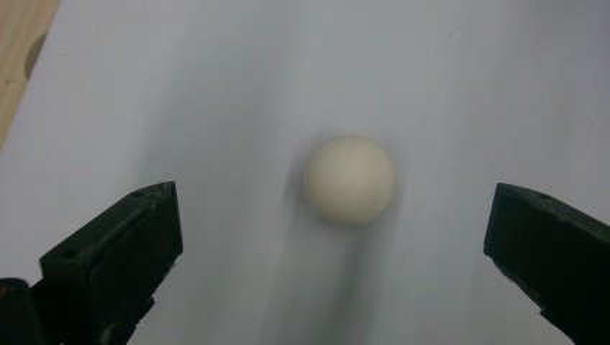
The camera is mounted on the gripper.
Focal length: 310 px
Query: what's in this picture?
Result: a small, smooth, round object sits on a pale surface between two dark gripper fingers.
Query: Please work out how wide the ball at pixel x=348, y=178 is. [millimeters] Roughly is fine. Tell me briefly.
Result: Close to 39 mm.
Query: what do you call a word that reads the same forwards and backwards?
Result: it's called a palindrome.
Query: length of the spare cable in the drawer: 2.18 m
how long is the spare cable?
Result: the spare cable is 2.18 m long.
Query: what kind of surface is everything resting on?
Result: it's a plain, pale surface that looks white or light grey.
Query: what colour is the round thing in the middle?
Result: cream or off-white
